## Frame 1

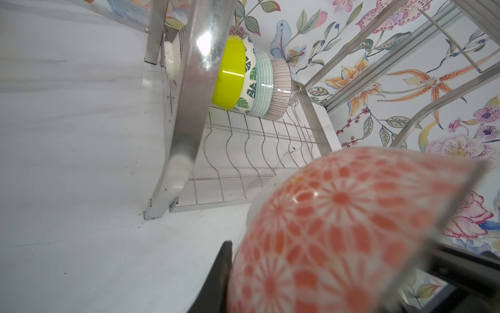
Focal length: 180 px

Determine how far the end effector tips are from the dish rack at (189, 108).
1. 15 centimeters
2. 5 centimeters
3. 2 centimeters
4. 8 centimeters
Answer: 4. 8 centimeters
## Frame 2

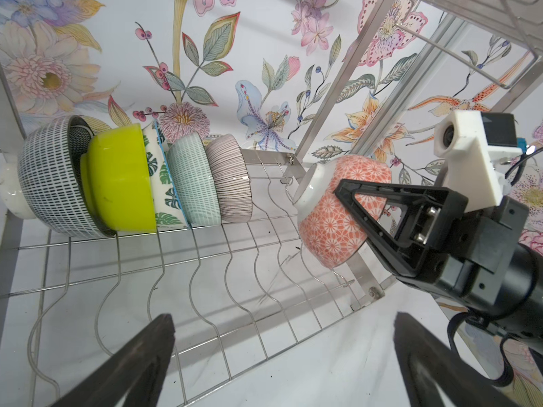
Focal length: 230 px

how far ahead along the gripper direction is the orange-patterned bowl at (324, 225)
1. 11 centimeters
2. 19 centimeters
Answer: 1. 11 centimeters
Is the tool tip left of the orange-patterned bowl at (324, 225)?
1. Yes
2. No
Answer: 1. Yes
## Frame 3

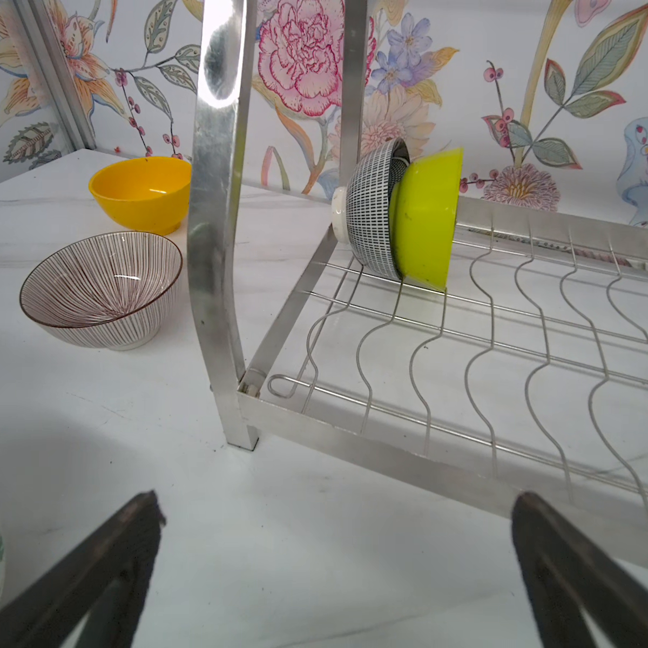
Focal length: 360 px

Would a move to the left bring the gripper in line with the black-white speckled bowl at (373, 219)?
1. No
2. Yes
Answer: 1. No
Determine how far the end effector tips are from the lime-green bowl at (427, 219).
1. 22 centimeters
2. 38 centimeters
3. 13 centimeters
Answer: 1. 22 centimeters
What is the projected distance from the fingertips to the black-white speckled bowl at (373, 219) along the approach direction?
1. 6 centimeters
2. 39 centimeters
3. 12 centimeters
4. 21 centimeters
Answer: 4. 21 centimeters
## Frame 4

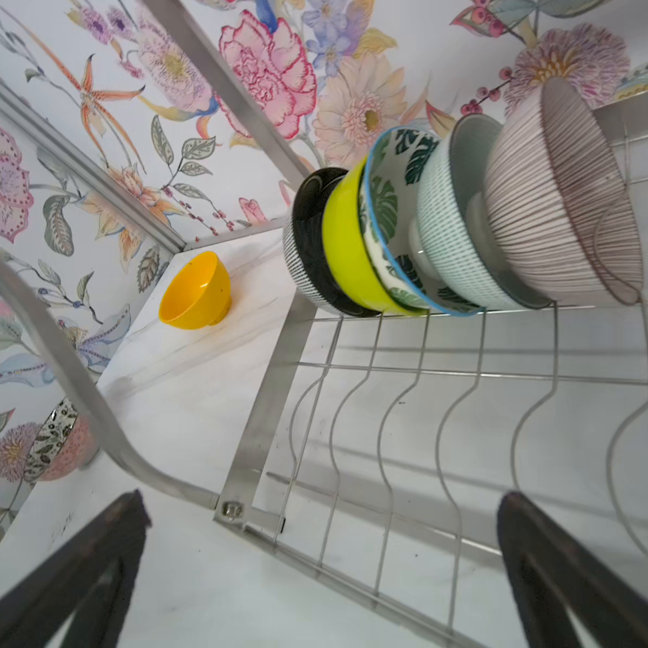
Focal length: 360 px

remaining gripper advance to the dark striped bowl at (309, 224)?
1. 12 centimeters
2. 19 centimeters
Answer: 2. 19 centimeters
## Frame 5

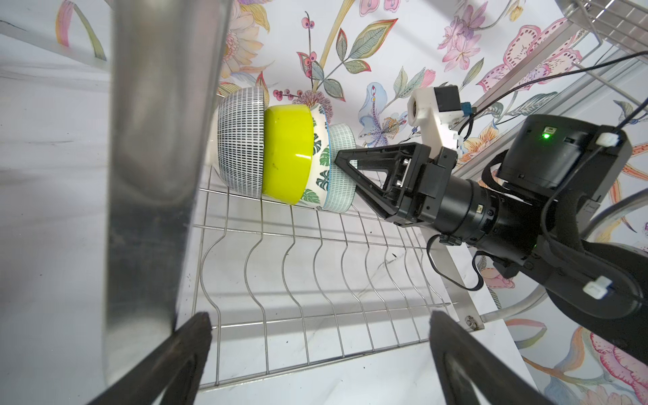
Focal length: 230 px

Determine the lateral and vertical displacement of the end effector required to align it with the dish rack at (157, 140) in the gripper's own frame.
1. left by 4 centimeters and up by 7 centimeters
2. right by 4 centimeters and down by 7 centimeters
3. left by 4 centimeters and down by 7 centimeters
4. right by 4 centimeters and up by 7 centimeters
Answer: 1. left by 4 centimeters and up by 7 centimeters
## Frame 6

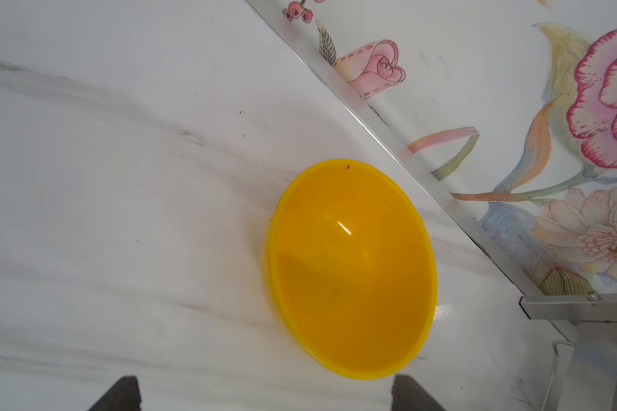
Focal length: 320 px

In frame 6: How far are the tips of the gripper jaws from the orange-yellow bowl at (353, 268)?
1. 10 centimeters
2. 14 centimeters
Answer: 2. 14 centimeters
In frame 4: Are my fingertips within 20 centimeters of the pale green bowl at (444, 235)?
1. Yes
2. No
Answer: 1. Yes
